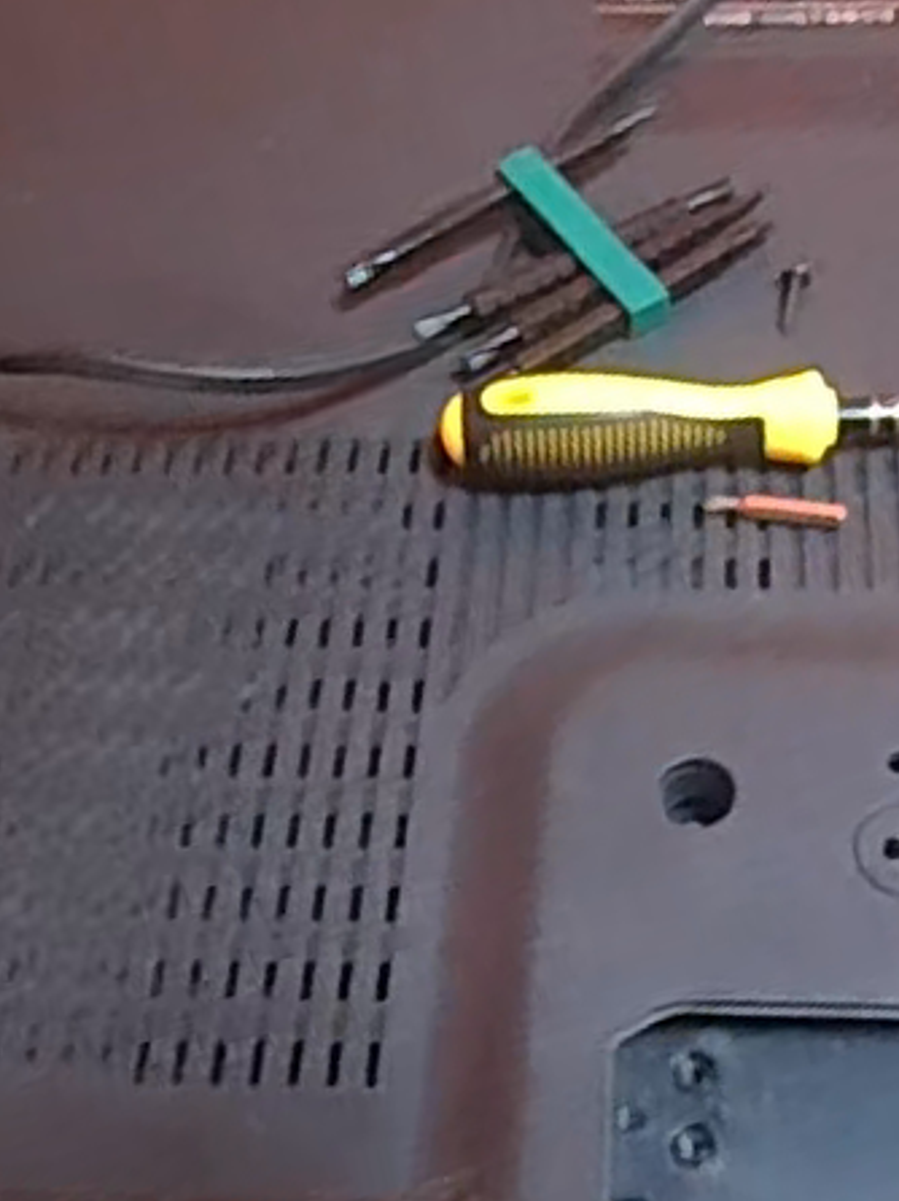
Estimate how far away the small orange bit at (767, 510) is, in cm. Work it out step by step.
Endpoints: (704, 503), (847, 517)
Real size: about 2.8 cm
Size in the image = sqrt((847 - 704)^2 + (517 - 503)^2) = 144 px
Focal length: about 1640 px
Depth = focal length * real size / size in the image = 1640 * 2.8 / 144 = 31.9 cm
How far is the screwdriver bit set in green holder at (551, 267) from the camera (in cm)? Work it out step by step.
Endpoints: (340, 301), (765, 202)
Real size: about 9.4 cm
Size in the image = sqrt((765 - 340)^2 + (301 - 202)^2) = 436 px
Depth = focal length * real size / size in the image = 1640 * 9.4 / 436 = 35.4 cm
